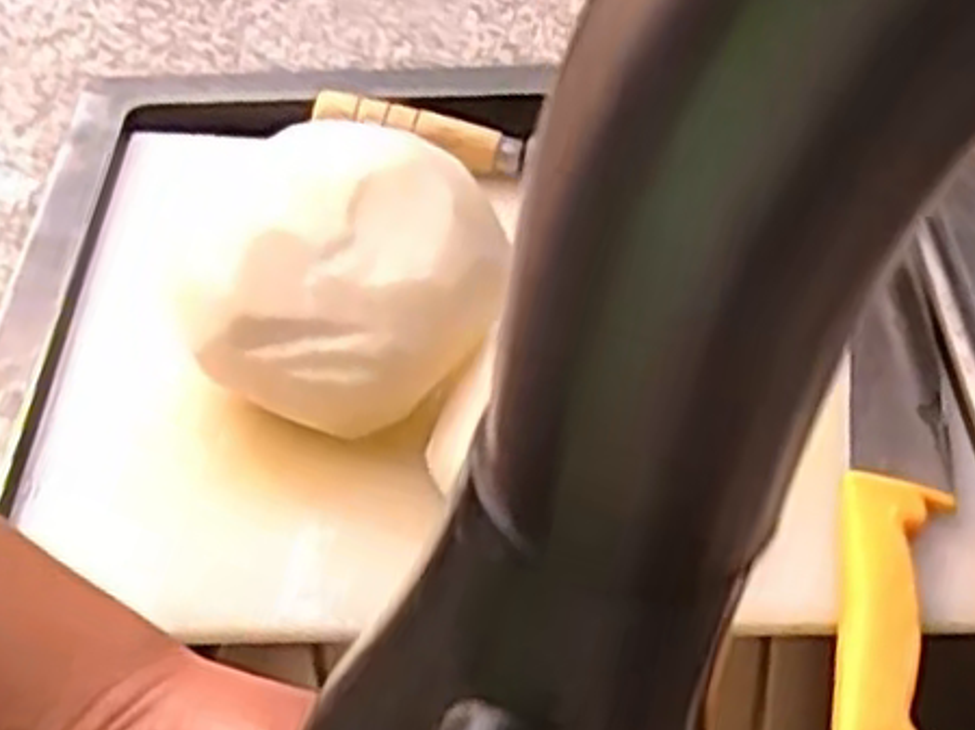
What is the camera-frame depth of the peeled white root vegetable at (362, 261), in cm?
50.3
